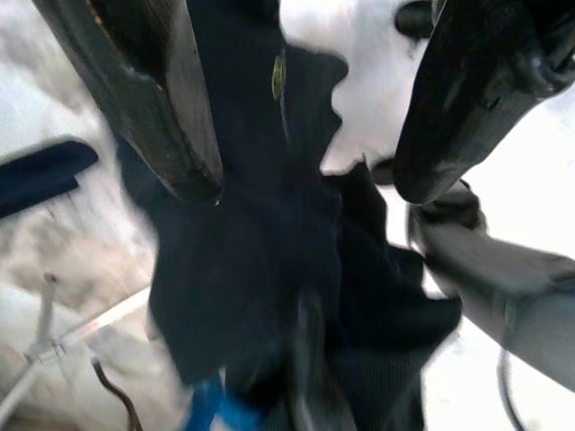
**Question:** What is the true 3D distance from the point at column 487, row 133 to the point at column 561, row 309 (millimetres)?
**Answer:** 229 millimeters

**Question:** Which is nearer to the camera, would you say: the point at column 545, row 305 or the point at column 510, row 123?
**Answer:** the point at column 510, row 123

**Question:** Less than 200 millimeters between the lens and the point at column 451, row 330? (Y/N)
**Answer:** Y

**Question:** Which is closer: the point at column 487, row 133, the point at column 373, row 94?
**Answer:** the point at column 487, row 133

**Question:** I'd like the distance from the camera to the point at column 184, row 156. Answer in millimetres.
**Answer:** 72 millimeters

